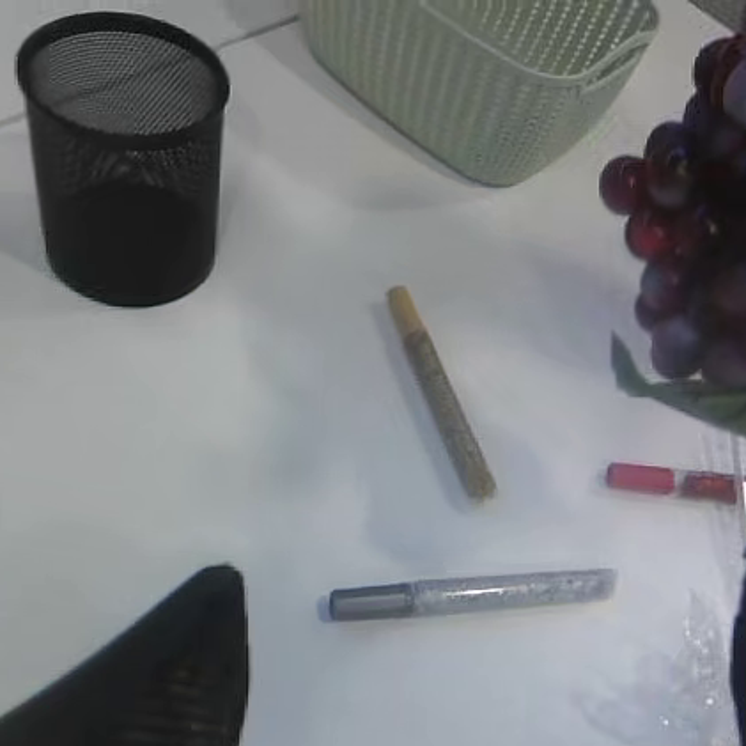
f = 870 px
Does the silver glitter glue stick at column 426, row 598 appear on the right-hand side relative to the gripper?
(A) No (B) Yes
(A)
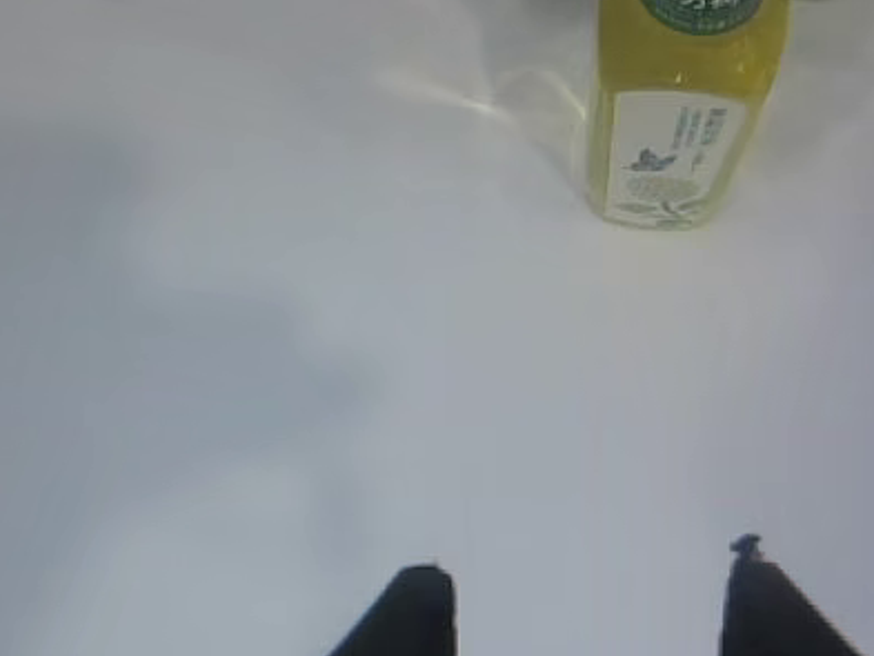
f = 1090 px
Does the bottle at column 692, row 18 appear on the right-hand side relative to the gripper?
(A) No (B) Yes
(B)
